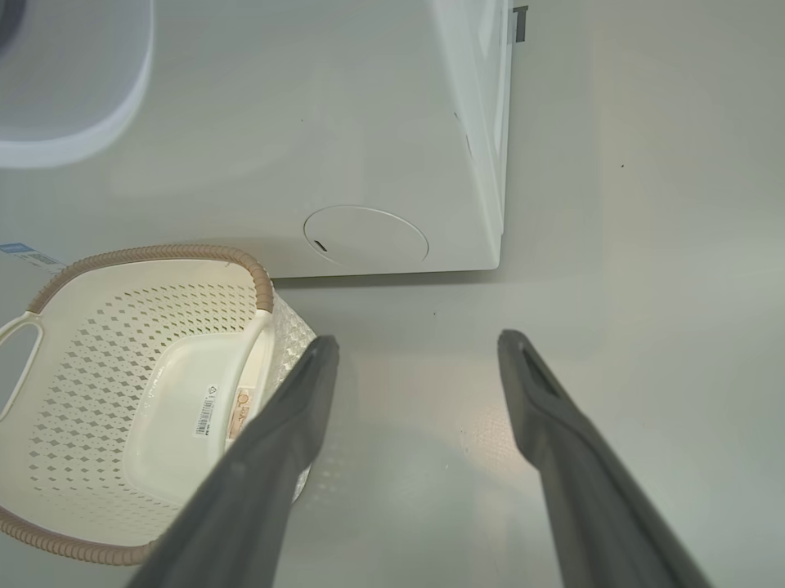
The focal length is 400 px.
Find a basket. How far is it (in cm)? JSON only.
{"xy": [174, 340], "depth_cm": 46.2}
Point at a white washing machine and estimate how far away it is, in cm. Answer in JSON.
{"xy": [275, 127], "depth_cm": 23.1}
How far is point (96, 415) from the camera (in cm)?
40.8
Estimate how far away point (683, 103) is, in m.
0.40
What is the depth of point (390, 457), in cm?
33.7
